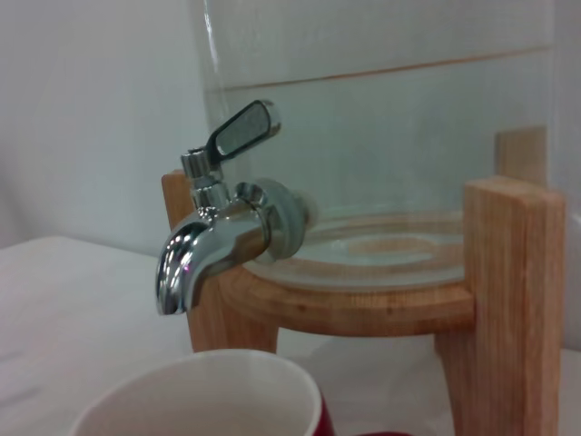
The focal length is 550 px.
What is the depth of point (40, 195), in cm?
75.6
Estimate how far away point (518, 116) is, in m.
0.210
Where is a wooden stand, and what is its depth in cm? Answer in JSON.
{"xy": [495, 322], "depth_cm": 18.9}
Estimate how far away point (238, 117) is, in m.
0.173
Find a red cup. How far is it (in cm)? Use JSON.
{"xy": [241, 392], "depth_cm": 20.5}
